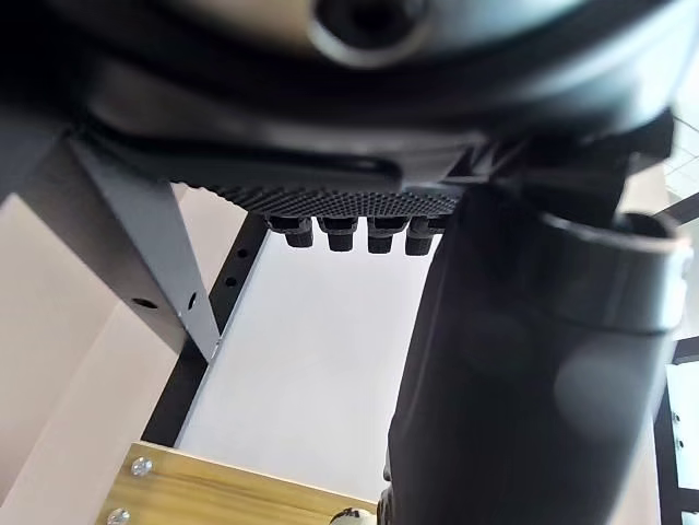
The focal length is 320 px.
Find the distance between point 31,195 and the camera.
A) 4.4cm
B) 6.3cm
B
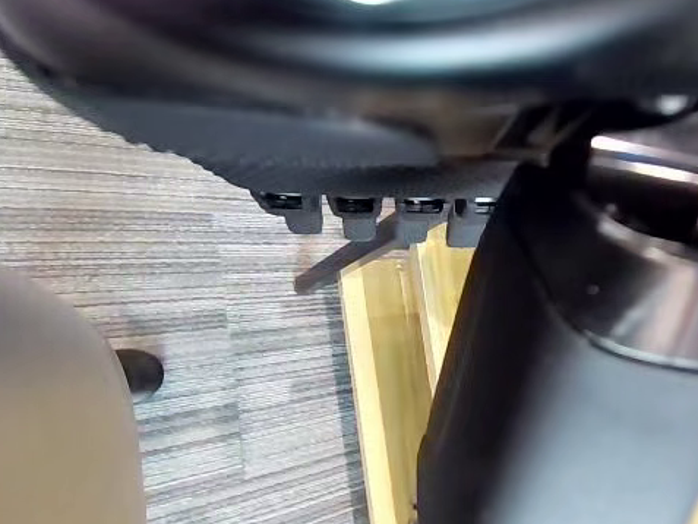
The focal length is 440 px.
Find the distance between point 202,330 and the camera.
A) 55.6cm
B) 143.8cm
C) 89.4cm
A
